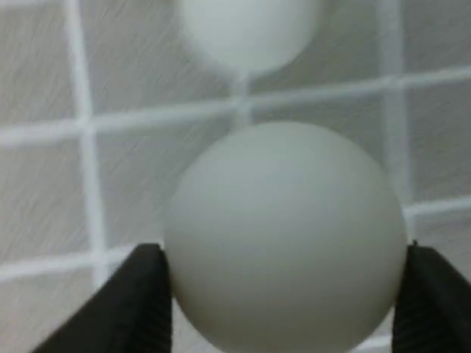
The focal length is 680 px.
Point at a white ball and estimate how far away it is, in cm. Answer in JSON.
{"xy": [285, 222], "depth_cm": 10.1}
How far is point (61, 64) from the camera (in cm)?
21.0
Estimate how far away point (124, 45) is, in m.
0.211
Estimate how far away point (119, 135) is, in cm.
21.3
